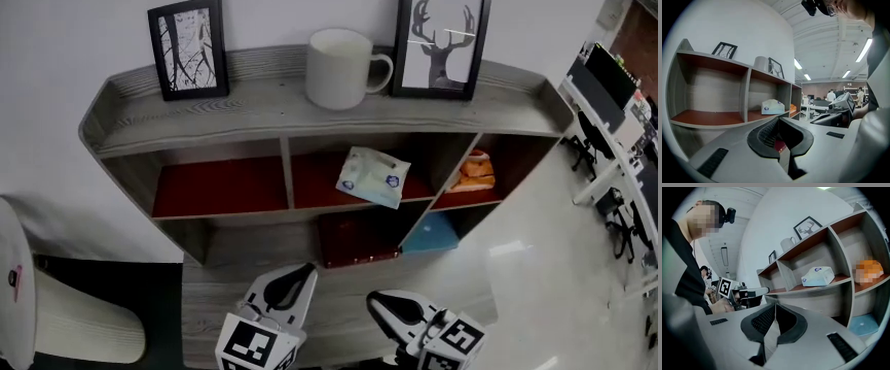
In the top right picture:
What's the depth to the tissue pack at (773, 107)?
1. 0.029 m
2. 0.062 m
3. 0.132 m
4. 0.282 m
4.
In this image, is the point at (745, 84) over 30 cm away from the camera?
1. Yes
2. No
2.
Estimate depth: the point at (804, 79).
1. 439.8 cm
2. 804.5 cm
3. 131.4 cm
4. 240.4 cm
1.
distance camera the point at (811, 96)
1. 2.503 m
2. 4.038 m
2.
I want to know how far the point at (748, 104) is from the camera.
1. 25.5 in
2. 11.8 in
2.
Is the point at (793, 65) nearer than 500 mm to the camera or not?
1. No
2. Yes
1.
